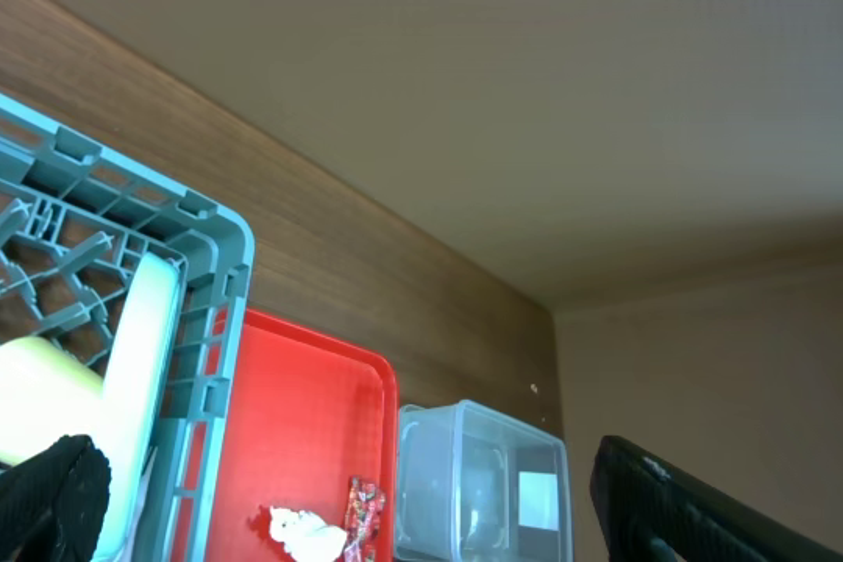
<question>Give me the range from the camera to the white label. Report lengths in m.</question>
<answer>In this image, the depth of the white label is roughly 0.770 m.</answer>
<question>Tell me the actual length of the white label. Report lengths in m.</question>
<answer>The length of the white label is about 0.080 m.</answer>
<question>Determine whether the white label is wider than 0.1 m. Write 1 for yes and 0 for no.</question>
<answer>0</answer>
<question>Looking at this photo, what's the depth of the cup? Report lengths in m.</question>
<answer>The camera depth at the cup is 0.294 m.</answer>
